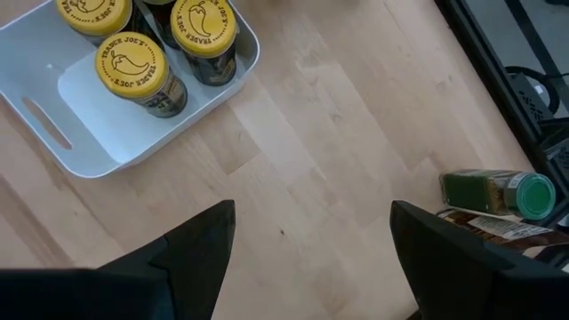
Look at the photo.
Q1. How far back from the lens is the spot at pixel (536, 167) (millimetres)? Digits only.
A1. 391

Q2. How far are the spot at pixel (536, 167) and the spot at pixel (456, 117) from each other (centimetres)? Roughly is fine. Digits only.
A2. 14

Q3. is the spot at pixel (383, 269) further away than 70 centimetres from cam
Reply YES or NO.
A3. NO

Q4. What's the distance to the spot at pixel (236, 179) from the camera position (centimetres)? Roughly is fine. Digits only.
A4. 33

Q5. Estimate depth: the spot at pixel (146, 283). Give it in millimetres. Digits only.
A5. 51

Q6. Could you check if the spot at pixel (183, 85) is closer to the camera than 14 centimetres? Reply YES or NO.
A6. NO

